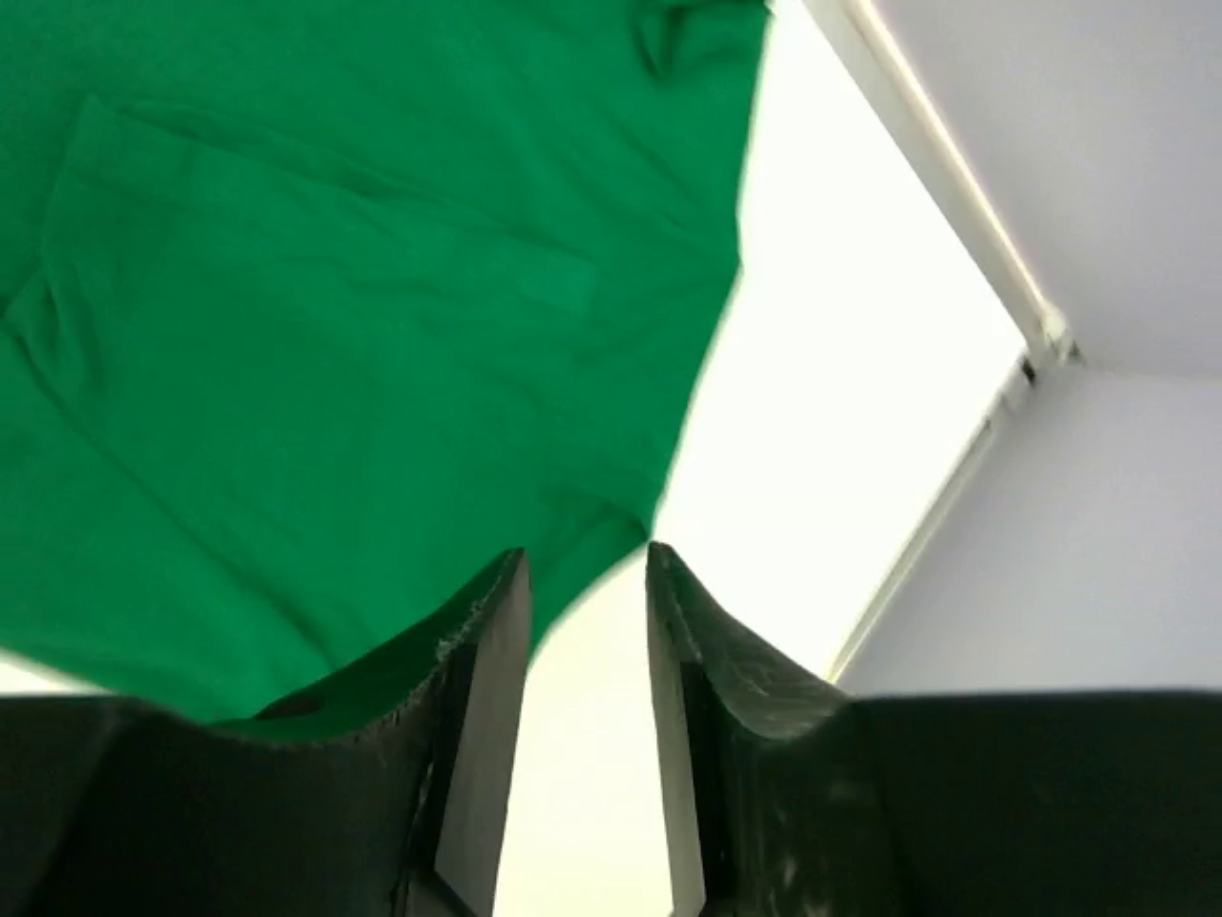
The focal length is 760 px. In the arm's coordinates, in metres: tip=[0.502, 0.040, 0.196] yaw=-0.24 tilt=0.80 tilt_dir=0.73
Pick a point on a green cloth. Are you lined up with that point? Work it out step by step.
Green cloth: pixel (367, 276)
Spot straight below the gripper: (390, 432)
Error right in the image ≈ -0.004 m
Error up in the image ≈ 0.057 m
Image right, in the arm's axes = (cos(yaw), sin(yaw)) = (cos(-0.24), sin(-0.24)) = (0.971, -0.238)
Image up, in the arm's axes = (-sin(yaw), cos(yaw)) = (0.238, 0.971)
Move = error right · image right + error up · image up = -0.004 · (0.971, -0.238) + 0.057 · (0.238, 0.971) = (0.010, 0.056) m
Target = tip + move = (0.502, 0.040) + (0.010, 0.056) = (0.512, 0.096) m
Length of the move = √(0.010² + 0.056²) = 0.057 m
Lined up (within 0.02 m)? 0.057 ≥ 0.02, so no
